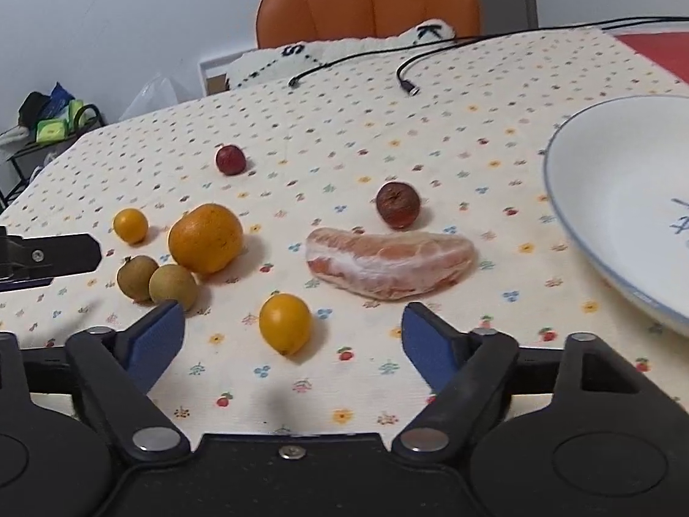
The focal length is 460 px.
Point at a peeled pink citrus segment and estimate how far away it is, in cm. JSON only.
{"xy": [392, 264], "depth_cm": 20.5}
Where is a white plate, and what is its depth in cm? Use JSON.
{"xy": [623, 168], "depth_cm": 22.0}
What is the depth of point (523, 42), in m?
0.472
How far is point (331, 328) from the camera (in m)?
0.207
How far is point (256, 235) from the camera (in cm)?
28.6
